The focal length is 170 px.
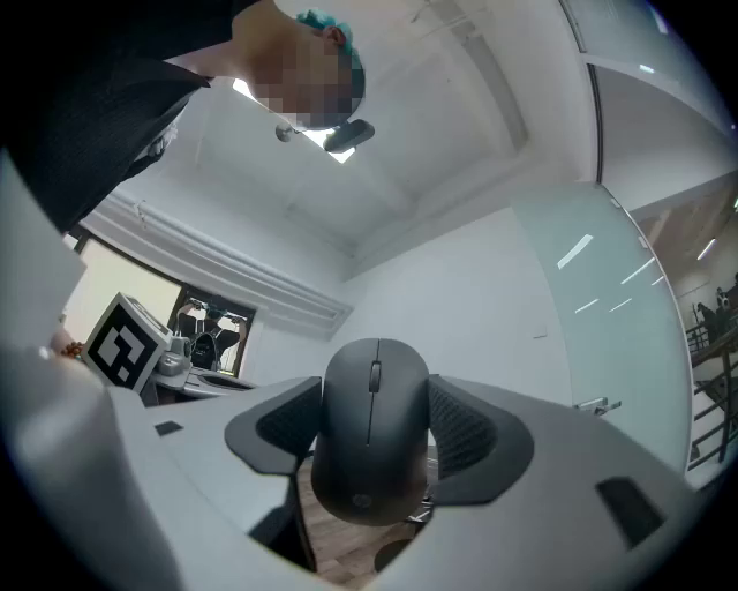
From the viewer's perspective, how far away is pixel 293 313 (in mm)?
2118

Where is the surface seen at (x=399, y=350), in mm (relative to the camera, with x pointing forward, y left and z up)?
(95, -16, -32)

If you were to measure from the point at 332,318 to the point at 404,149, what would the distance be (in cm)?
235.1

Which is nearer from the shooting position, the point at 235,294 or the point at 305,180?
the point at 235,294

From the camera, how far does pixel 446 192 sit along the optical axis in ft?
6.071

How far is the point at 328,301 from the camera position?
2073 mm

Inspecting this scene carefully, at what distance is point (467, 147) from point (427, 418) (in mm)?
2497

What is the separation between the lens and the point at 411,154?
1665 millimetres

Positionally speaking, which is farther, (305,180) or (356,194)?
(356,194)

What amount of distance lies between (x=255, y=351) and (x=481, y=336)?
85.20 inches

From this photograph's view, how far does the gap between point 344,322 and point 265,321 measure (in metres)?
0.973

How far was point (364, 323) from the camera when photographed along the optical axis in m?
1.956

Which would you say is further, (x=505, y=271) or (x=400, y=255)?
(x=400, y=255)

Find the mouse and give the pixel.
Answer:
(373, 444)

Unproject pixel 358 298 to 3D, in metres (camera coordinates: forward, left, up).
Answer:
(2.218, 0.170, -0.053)

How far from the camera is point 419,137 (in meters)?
1.495

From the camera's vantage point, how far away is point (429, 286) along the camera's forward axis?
1.515m

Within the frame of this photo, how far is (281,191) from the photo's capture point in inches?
81.05
